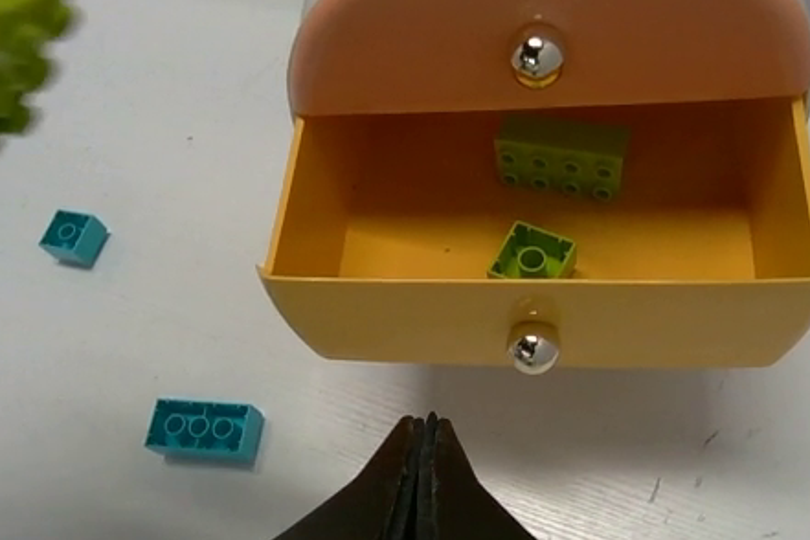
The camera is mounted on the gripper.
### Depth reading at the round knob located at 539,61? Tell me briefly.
Somewhere near 26.4 cm.

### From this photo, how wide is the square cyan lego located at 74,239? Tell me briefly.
Just about 4.0 cm.

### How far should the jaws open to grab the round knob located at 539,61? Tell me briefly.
1.9 cm wide.

